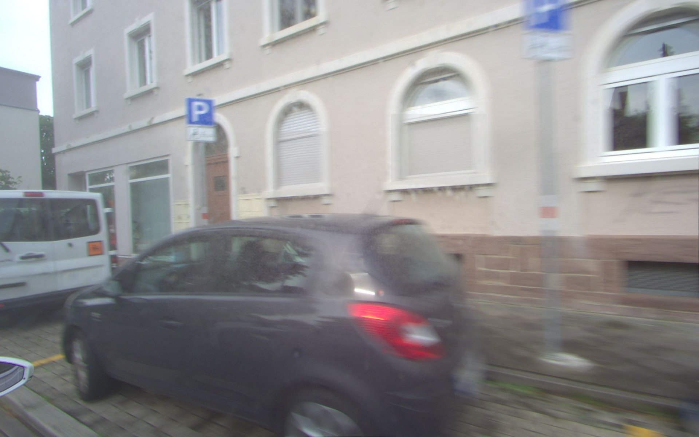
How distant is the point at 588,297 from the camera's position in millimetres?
4473

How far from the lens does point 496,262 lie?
16.6 feet

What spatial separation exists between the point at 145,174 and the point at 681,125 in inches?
541

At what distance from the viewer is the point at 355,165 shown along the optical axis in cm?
628

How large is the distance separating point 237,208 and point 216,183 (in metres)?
1.59

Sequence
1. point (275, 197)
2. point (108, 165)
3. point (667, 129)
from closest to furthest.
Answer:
1. point (667, 129)
2. point (275, 197)
3. point (108, 165)

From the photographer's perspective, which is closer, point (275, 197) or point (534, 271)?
point (534, 271)

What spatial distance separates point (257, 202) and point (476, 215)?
4516mm

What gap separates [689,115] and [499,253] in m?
6.56

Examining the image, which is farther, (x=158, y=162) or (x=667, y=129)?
(x=158, y=162)

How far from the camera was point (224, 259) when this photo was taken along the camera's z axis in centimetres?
243

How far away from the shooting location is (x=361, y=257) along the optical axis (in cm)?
189

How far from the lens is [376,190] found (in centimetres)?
611

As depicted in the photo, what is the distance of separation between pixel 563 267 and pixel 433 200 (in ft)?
6.48

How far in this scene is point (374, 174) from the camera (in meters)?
6.10

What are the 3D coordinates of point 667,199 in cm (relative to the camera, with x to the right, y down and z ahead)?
(366, -29, 413)

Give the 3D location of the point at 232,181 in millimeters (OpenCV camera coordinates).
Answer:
(-2623, -943, 7966)

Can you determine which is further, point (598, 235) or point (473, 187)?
point (473, 187)

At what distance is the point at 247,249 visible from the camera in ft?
8.40

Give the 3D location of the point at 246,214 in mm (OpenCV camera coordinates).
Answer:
(-2263, -223, 7829)

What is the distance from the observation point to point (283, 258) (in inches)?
83.2

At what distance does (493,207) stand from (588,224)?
115 centimetres

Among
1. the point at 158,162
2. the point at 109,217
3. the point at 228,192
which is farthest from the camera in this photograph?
the point at 158,162
